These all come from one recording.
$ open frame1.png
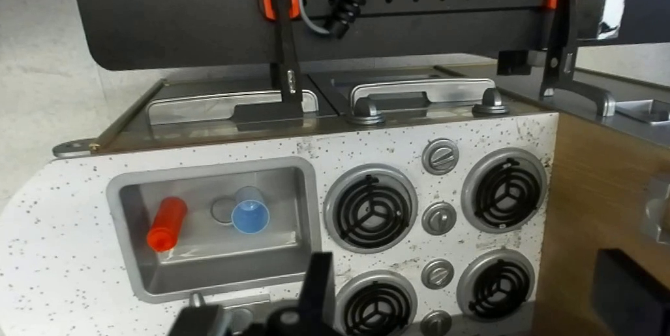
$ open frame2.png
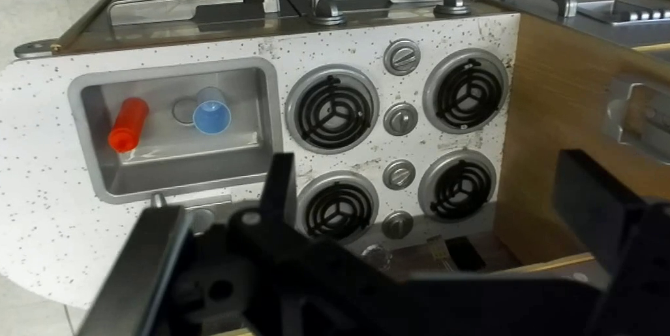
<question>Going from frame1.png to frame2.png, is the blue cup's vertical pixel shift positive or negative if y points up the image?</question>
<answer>positive</answer>
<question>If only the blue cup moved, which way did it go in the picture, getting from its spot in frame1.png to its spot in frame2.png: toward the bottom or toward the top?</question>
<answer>toward the top</answer>
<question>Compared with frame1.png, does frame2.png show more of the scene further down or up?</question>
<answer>down</answer>
